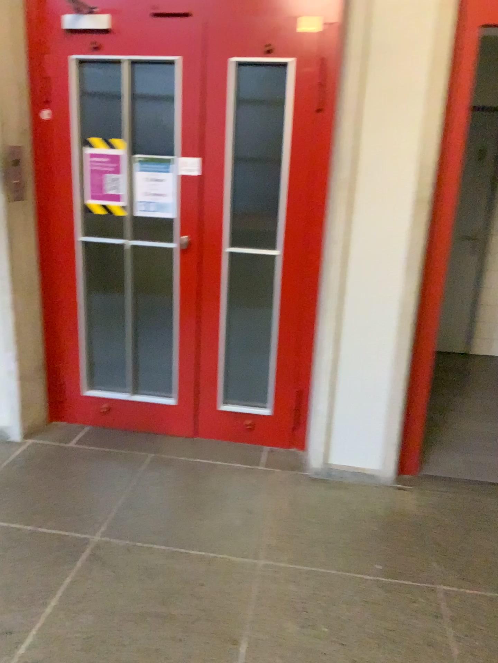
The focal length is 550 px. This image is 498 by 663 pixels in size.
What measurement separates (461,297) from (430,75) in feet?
9.66

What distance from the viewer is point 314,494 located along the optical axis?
8.54ft

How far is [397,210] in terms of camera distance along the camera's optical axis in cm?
240

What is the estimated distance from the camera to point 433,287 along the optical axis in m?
2.49

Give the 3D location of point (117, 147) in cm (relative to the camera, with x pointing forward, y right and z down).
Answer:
(279, -66, -89)

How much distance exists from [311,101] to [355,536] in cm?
193

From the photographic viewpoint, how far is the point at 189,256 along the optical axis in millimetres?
2840

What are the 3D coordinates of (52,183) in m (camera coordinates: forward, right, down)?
(2.84, -1.01, -0.72)

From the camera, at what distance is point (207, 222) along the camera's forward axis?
2773 millimetres

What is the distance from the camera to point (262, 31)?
2.50 metres

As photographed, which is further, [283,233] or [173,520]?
[283,233]

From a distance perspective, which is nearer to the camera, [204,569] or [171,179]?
[204,569]

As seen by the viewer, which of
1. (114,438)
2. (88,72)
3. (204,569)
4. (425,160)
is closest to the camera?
(204,569)

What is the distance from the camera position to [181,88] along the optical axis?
8.61 feet

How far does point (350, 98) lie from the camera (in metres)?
2.29

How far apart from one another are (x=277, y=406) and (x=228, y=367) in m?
0.34

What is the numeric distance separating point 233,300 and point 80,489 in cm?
117

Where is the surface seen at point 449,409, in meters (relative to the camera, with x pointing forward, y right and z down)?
(3.66, 1.33, 0.56)

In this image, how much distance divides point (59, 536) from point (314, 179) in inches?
75.4

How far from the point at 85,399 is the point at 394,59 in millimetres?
2319

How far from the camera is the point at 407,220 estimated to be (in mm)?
2373

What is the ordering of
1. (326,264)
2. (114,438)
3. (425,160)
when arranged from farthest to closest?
1. (114,438)
2. (326,264)
3. (425,160)

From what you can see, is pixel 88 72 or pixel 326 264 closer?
pixel 326 264
